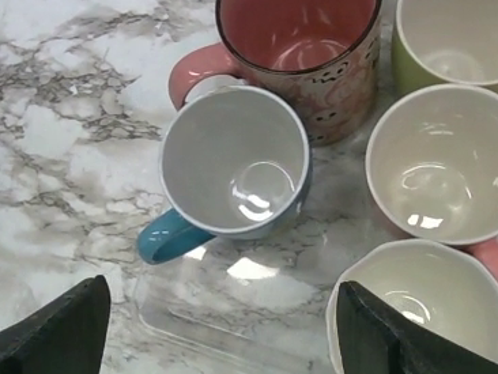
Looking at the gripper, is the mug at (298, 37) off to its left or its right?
Should be right.

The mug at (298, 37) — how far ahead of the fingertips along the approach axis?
That'd be 0.207 m.

